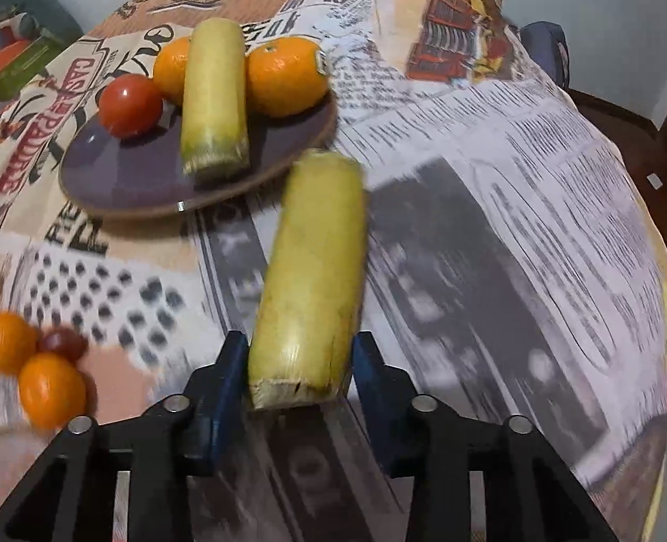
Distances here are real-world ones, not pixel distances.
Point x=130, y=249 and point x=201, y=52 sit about 12.1cm from each other.
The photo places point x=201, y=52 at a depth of 14.8cm.
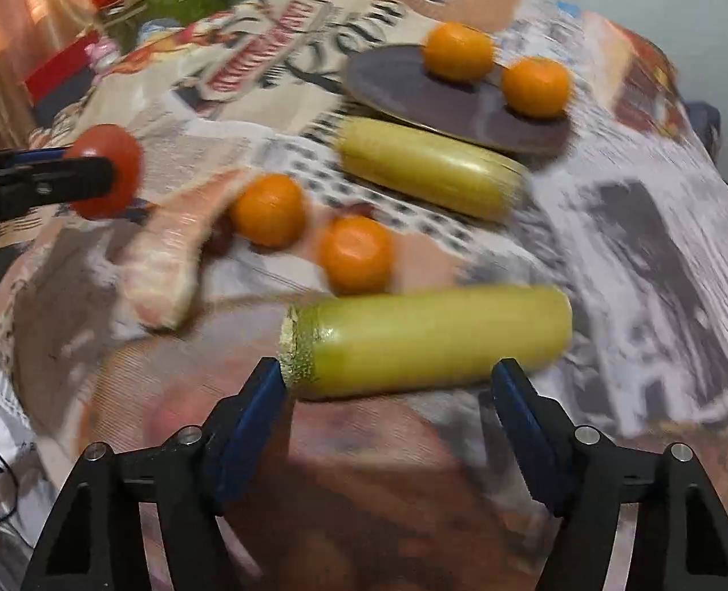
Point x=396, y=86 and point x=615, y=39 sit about 39.5cm from each other.
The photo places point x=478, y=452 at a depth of 12.3cm.
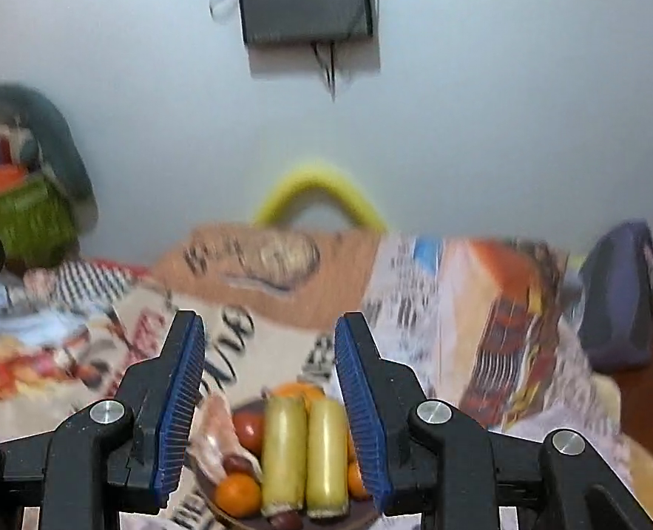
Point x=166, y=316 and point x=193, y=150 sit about 100.4cm from each other.
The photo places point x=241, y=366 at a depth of 55.9cm.
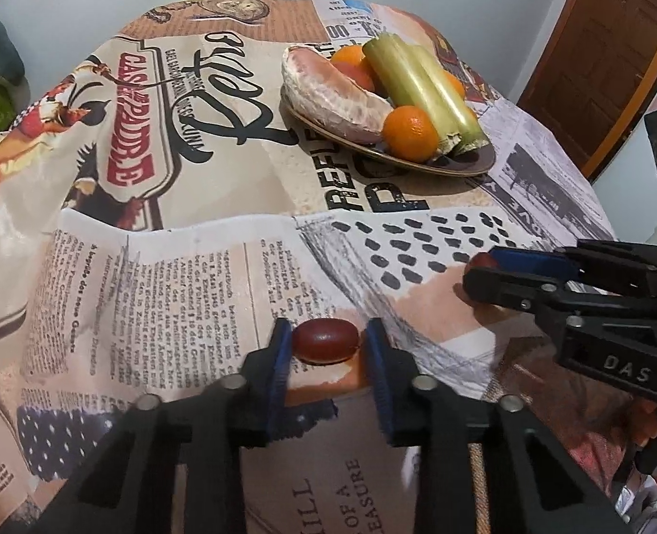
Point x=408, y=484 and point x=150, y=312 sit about 13.4cm from each other.
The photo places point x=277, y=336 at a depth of 10.7cm.
